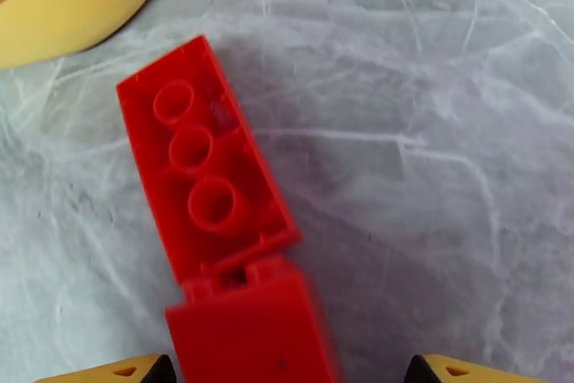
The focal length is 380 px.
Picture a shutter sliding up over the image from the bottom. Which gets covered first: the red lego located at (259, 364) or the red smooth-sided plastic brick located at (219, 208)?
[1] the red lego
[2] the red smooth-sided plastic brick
[1]

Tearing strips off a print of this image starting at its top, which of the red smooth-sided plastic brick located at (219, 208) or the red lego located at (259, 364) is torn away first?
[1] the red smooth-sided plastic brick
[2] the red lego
[1]

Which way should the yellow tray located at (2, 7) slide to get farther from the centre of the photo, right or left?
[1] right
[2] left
[2]

